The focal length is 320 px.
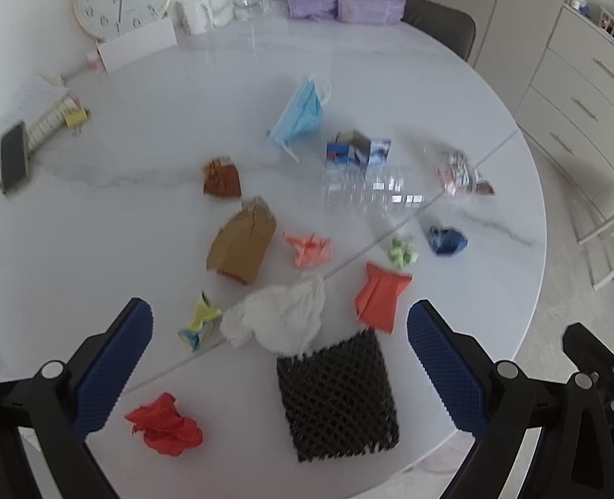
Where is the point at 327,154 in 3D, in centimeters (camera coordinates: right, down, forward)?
(3.0, -12.9, 41.5)

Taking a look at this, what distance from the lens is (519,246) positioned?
15.58 inches

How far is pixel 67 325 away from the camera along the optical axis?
0.312 metres

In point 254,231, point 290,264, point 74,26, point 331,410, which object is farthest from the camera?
point 74,26

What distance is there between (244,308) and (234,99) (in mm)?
382

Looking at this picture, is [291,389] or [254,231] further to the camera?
[254,231]

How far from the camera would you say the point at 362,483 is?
0.261m

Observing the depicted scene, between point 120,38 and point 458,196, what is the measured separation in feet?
2.522

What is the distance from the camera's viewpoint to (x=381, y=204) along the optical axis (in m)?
0.415

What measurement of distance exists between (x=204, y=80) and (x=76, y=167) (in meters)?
0.302

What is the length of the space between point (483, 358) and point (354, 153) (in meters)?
0.357

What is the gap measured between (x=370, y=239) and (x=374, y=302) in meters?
0.092

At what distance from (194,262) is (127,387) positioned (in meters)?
0.174

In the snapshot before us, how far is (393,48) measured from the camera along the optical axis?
623 millimetres

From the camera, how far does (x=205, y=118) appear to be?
1.578ft

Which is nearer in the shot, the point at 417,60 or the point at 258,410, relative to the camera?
the point at 258,410

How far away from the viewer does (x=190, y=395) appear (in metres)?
0.295

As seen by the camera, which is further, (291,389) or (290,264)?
(290,264)

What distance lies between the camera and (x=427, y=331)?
104 millimetres

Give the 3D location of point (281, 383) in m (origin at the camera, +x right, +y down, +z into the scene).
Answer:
(-0.023, 0.132, 0.291)

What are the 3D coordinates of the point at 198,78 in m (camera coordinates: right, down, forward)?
(-0.215, -0.341, 0.538)

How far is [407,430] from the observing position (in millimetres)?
289

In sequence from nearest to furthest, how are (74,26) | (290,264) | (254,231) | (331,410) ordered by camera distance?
(331,410)
(254,231)
(290,264)
(74,26)
